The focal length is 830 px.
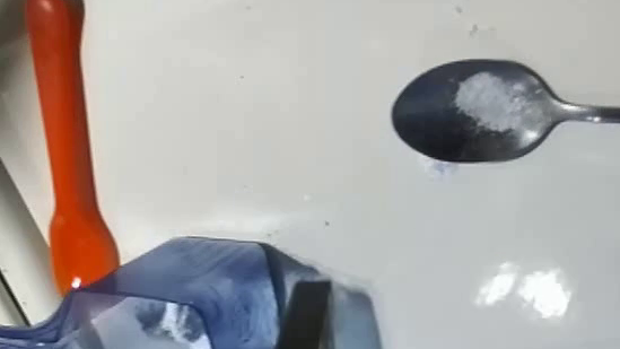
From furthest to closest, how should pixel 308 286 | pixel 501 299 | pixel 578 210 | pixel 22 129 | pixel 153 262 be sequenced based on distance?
pixel 22 129, pixel 153 262, pixel 501 299, pixel 578 210, pixel 308 286

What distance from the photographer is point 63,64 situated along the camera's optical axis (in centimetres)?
39.0

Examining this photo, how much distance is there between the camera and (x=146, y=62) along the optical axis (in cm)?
37.4

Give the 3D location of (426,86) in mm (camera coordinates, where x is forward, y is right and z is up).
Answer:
(314, 44, 33)

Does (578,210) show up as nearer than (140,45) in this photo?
Yes

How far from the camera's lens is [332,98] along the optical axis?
33.5 cm

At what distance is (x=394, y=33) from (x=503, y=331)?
0.430ft

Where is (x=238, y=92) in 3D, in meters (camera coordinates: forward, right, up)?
(0.357, -0.029, 0.035)

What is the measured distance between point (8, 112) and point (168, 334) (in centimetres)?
16.0

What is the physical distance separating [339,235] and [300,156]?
38 millimetres

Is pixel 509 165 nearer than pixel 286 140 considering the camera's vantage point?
Yes

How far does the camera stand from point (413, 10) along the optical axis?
0.304 metres

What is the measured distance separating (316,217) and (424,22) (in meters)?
0.102

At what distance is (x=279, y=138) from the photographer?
35.6 cm

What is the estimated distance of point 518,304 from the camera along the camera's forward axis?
0.330 m

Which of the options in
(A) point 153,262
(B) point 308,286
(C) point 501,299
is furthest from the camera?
(A) point 153,262

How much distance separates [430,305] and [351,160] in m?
0.071

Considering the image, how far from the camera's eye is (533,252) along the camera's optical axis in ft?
1.043

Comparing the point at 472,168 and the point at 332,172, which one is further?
the point at 332,172

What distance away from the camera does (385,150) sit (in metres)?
0.333

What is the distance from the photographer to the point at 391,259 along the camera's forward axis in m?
0.352

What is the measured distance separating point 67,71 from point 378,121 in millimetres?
152

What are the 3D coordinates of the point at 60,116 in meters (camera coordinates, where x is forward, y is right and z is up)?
(0.400, -0.114, 0.026)
